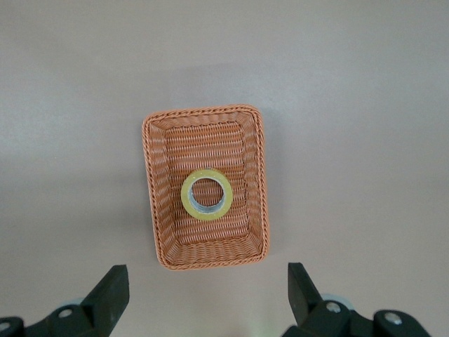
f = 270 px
<question>What's the lateral misalignment of the tape @ (201, 212) relative to the jaws? Round it.</question>
<answer>4 cm left.</answer>
<question>What's the approach distance from the fingertips to the tape @ (201, 212)? Round it.</question>
<answer>41 cm.</answer>
